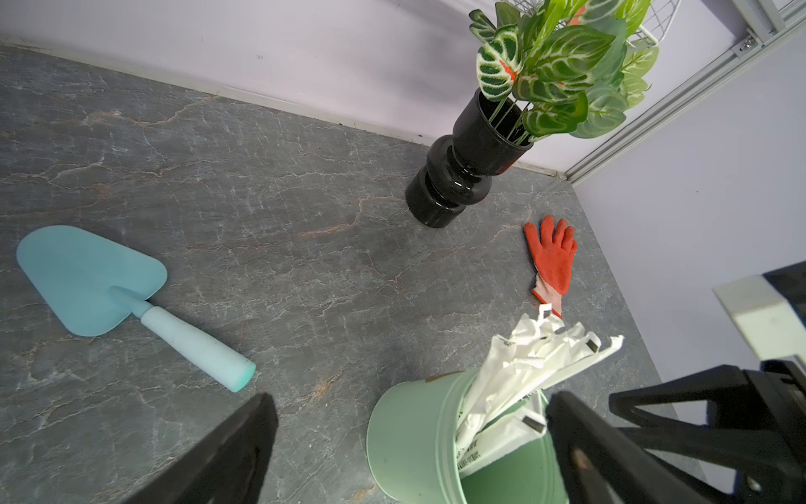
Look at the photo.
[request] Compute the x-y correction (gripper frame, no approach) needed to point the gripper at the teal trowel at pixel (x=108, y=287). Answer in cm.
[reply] The gripper should go 25.8 cm left and 5.1 cm down.
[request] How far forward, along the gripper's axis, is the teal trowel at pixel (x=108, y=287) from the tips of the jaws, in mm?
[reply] 142 mm.
